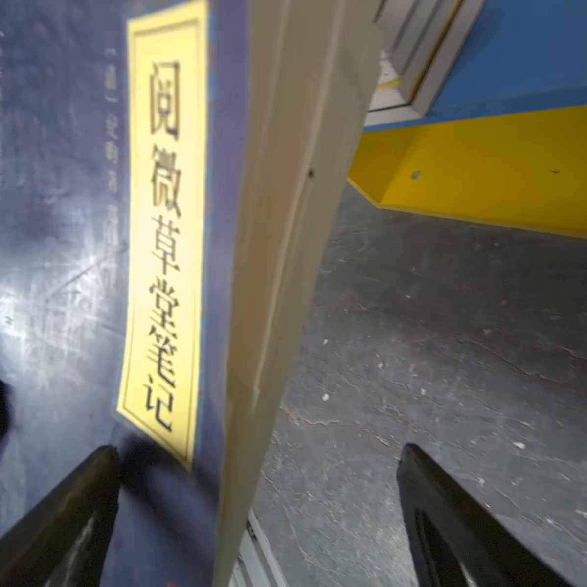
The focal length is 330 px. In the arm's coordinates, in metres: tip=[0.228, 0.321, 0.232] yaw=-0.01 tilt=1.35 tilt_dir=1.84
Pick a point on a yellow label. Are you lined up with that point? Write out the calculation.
Yellow label: pixel (167, 37)
Spot straight below the gripper: (531, 535)
Error right in the picture: about 0.056 m (measured parallel to the ground, though from here the point appears left of the landing spot)
Error up in the picture: about 0.050 m
Picture right, in the arm's axes = (cos(yaw), sin(yaw)) = (cos(-0.01), sin(-0.01)) = (1.000, -0.010)
Picture up, in the arm's axes = (-sin(yaw), cos(yaw)) = (0.010, 1.000)
Move = error right * picture right + error up * picture up = 0.056 * (1.000, -0.010) + 0.050 * (0.010, 1.000) = (0.057, 0.049) m
New position = tip + move = (0.228, 0.321) + (0.057, 0.049) = (0.285, 0.370) m
Length of the move = sqrt(0.057^2 + 0.049^2) = 0.075 m
Lined up (within 0.02 m)? 0.075 >= 0.02, so no
